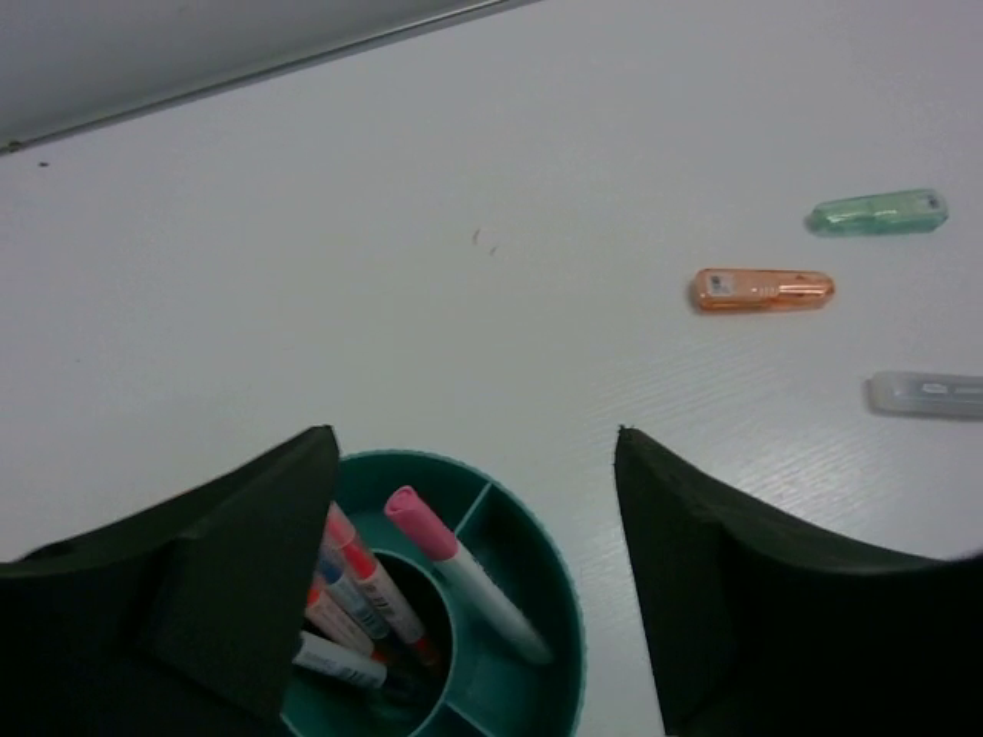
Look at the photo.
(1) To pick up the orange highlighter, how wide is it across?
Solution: 27mm.
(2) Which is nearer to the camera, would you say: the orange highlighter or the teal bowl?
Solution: The teal bowl.
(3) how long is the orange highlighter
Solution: 87mm.
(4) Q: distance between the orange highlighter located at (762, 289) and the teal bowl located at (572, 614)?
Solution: 242mm.
